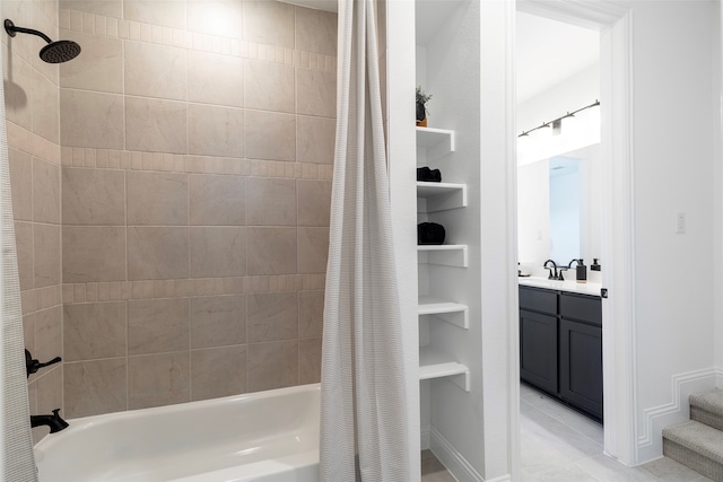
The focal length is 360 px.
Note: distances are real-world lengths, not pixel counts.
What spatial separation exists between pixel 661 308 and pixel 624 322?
0.30 meters

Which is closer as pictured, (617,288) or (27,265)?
(27,265)

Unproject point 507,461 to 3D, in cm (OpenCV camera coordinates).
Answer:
(65, 98, 159)

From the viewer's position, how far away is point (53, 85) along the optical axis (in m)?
1.63

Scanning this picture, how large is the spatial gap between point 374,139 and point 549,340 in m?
2.13

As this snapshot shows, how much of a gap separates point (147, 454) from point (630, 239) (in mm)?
2697

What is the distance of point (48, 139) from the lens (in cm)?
159

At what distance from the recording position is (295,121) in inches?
82.4

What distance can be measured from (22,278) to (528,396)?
3.12 m

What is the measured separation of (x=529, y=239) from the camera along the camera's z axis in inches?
138

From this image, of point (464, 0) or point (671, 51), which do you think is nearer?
point (464, 0)

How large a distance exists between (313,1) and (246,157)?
986 mm

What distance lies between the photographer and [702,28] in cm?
212

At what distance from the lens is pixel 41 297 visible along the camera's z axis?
152 cm

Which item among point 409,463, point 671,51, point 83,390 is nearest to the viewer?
point 409,463

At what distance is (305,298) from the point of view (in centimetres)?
212

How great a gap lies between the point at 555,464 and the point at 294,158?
7.21 ft

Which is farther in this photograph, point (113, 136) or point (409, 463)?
point (113, 136)

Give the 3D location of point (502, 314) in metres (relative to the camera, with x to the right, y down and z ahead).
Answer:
(0.63, 0.33, 1.60)

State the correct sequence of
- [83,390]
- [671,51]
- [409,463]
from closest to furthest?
[409,463] → [83,390] → [671,51]

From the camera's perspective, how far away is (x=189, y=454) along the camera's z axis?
1.81 metres

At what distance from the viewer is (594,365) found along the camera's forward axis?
226 cm

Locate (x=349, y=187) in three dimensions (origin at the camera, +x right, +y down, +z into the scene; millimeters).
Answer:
(-47, -212, 1429)
